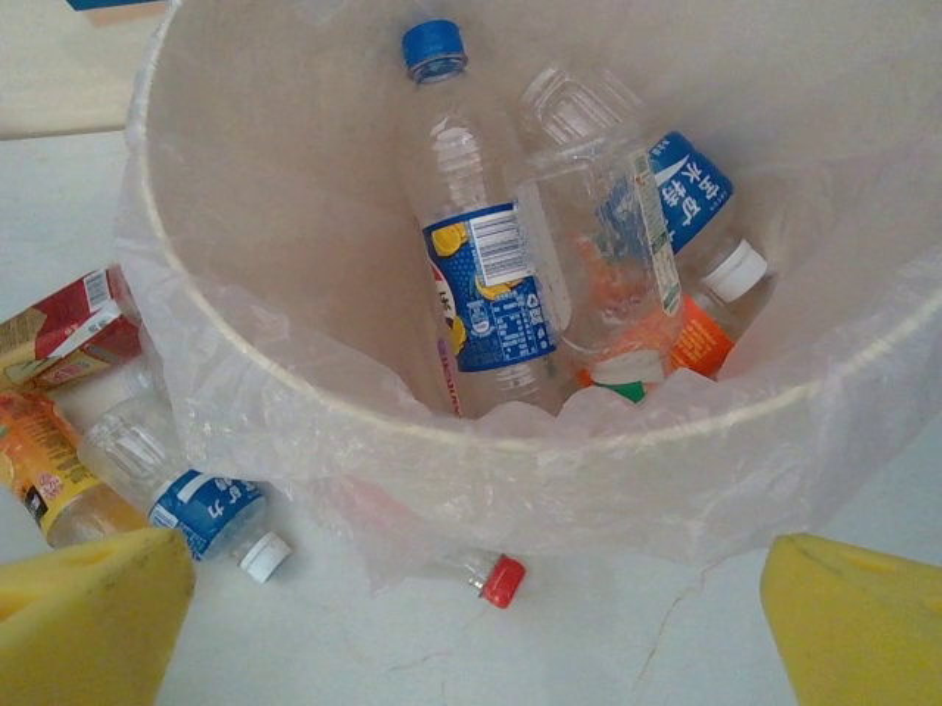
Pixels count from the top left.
- Horizontal direction for moving the white cap at (270, 550) to the blue-capped bottle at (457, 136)? (left/right)
1) left
2) right
- 2)
- The blue-capped bottle at (457, 136) needs to end up where the label at (482, 271) is; how far left/right, up/down and forward/back should it go by the camera's axes?
1) right by 1.2 cm, then down by 7.0 cm, then back by 1.1 cm
2) right by 1.2 cm, then up by 7.0 cm, then back by 1.1 cm
- 1)
- Compared to the white cap at (270, 550), is the label down or up on screen?
1) down
2) up
- 2)
- In camera terms, the target is the label at (482, 271): what left/right, up/down and forward/back move should the thin translucent bag at (270, 241) make to get there?
1) right by 8.8 cm, then down by 0.6 cm, then forward by 4.4 cm
2) left by 8.8 cm, then down by 0.6 cm, then forward by 4.4 cm
- 1)
